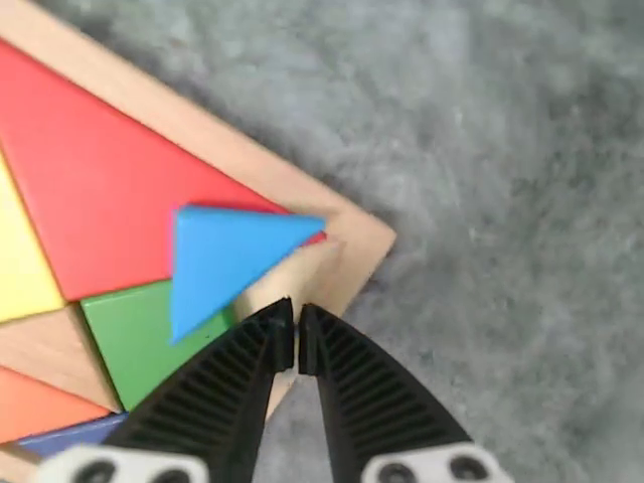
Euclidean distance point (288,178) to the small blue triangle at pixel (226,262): 2.6 centimeters
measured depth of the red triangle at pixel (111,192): 11.2 centimeters
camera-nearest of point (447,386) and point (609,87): point (609,87)
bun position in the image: no bun visible
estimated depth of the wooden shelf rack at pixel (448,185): not in the image
